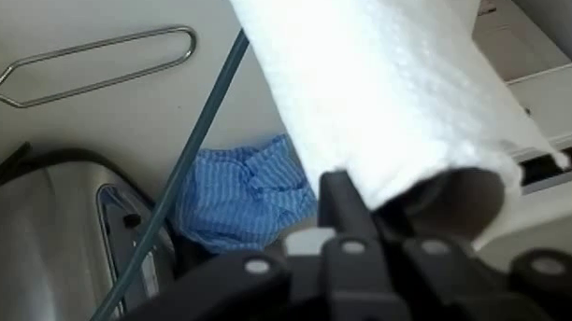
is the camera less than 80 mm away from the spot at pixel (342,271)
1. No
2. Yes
1.
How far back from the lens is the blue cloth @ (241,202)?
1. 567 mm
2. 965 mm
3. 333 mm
1.
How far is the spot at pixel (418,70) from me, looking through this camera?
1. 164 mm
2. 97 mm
1.
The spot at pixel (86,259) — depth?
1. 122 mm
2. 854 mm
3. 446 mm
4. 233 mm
3.
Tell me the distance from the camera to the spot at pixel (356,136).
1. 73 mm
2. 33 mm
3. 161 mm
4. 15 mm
3.
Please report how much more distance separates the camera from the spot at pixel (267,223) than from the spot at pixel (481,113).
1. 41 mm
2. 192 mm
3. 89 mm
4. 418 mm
4.
